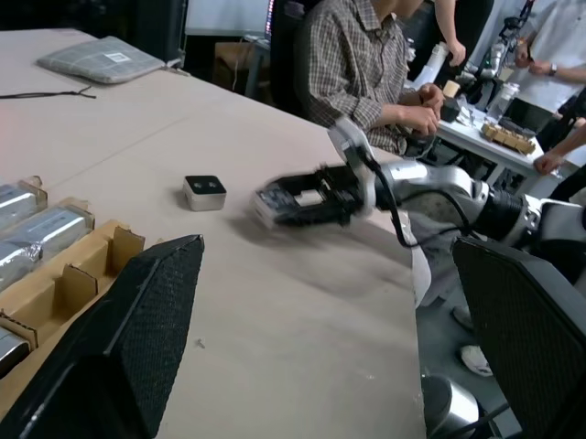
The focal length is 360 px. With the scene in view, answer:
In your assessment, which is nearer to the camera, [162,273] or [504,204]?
[162,273]

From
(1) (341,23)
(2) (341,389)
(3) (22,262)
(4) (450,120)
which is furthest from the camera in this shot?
(4) (450,120)

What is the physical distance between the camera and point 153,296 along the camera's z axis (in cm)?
7.0

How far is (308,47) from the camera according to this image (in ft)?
3.021

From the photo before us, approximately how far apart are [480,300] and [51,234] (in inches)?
10.39

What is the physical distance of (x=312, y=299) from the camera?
331 mm

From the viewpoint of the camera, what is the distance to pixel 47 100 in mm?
496

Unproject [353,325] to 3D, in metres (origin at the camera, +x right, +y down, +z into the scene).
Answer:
(0.054, 0.092, 0.322)

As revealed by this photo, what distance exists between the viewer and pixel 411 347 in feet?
1.059

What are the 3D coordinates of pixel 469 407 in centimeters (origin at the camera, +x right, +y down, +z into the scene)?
(17.0, 18.0, 34.6)

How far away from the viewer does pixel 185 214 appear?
377mm

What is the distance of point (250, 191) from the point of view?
0.452 metres

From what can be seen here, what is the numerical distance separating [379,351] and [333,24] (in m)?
0.860

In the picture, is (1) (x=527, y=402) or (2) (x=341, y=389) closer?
(1) (x=527, y=402)

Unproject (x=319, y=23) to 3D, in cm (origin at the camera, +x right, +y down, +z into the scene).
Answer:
(6.5, -50.2, 90.4)

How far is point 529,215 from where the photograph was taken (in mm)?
370

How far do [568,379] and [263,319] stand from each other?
9.85 inches

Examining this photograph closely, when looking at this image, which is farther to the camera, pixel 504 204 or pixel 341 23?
pixel 341 23

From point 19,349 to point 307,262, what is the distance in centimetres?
24.6

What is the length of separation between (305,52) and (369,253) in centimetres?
70.2

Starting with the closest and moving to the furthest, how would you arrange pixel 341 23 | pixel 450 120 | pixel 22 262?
1. pixel 22 262
2. pixel 341 23
3. pixel 450 120

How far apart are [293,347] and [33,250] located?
0.192 m

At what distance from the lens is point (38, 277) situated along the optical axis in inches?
8.46
